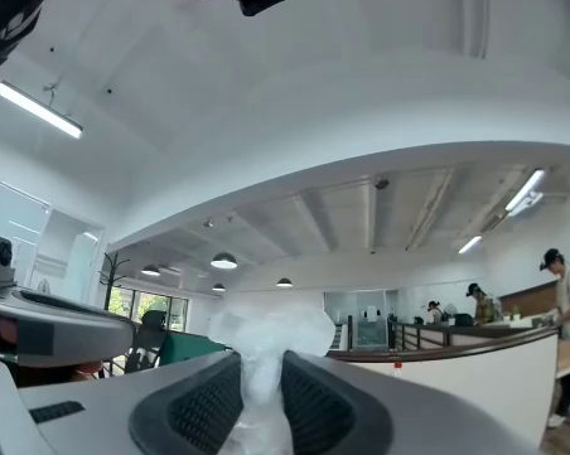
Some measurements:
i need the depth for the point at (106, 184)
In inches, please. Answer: 100.2 inches
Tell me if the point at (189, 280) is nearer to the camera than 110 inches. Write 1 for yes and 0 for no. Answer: 0
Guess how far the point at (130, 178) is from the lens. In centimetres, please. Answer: 296.7 centimetres
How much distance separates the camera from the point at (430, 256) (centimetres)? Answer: 529.8 centimetres
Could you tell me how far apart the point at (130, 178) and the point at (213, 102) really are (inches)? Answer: 86.0 inches
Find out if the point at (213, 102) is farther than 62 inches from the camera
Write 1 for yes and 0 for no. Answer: 1
